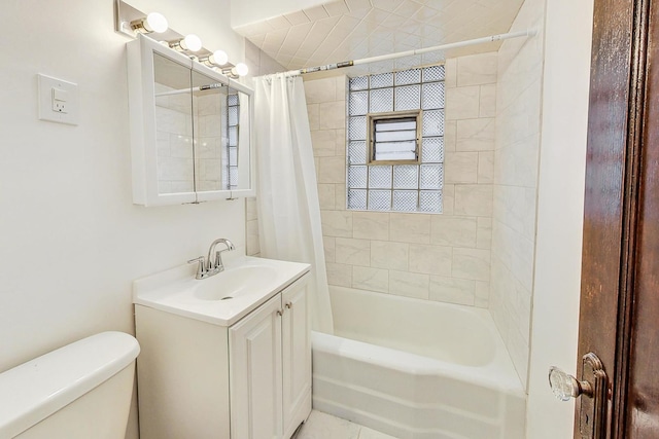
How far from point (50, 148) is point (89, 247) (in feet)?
1.16

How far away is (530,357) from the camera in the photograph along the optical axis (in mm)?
1266

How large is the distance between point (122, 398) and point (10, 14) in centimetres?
122

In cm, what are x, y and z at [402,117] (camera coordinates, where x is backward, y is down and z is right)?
(-236, -82, 58)

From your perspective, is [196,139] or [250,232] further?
[250,232]

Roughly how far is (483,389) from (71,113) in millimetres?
2028

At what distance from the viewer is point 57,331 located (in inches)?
39.0

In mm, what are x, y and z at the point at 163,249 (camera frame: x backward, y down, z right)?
(-1351, 138, -767)

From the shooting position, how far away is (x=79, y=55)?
3.37 ft

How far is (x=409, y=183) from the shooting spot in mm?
2373

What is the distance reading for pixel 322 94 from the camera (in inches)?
97.4

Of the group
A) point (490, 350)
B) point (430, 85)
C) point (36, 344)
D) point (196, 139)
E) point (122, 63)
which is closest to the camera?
point (36, 344)

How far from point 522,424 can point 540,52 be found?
163 cm

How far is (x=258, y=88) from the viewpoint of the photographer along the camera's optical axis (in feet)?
6.31

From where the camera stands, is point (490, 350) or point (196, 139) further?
point (490, 350)

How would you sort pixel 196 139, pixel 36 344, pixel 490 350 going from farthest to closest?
pixel 490 350 → pixel 196 139 → pixel 36 344

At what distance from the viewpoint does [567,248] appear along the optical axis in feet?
2.80

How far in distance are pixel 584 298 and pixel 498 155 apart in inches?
64.3

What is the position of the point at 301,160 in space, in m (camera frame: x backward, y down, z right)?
(-1.96, -0.39, -0.19)

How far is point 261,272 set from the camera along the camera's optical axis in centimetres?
164

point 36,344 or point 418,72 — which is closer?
point 36,344

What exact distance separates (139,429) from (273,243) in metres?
1.14

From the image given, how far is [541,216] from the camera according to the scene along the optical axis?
1.14m
